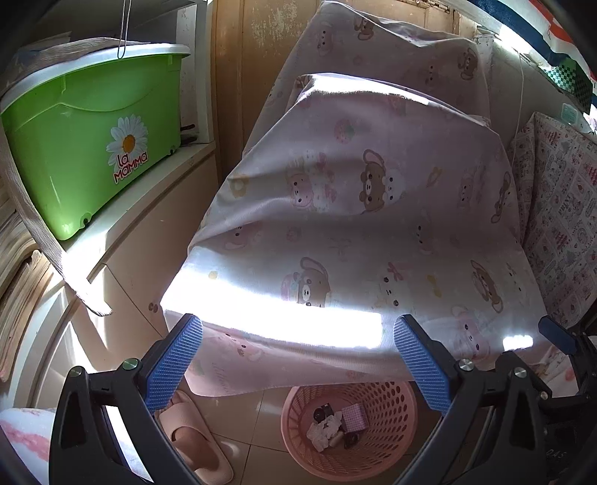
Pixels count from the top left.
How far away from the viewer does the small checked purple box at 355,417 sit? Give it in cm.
43.2

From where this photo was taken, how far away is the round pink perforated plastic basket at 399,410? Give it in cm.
33.8

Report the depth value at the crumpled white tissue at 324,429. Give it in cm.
43.0

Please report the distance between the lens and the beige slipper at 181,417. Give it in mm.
374

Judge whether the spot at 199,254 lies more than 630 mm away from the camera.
Nope.

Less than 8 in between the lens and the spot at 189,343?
Yep.

